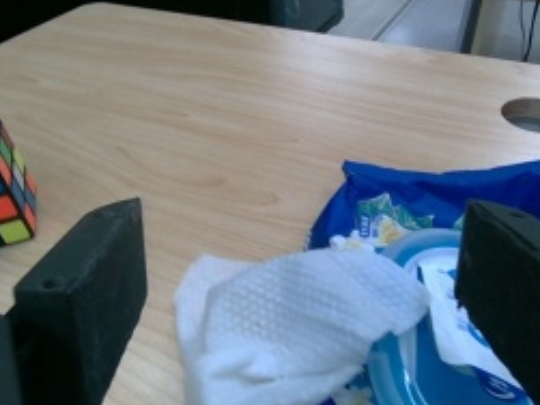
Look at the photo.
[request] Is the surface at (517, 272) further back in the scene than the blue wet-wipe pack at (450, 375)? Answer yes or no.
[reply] No
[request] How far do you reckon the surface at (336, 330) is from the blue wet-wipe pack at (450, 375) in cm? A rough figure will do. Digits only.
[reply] 5
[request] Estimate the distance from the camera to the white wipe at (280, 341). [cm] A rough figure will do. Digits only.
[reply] 18
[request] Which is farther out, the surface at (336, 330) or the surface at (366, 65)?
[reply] surface at (366, 65)
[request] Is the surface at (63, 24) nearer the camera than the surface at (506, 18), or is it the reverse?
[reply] surface at (63, 24)
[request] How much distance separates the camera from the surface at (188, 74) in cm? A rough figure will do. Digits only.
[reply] 44
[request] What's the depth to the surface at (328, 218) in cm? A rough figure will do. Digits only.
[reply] 23
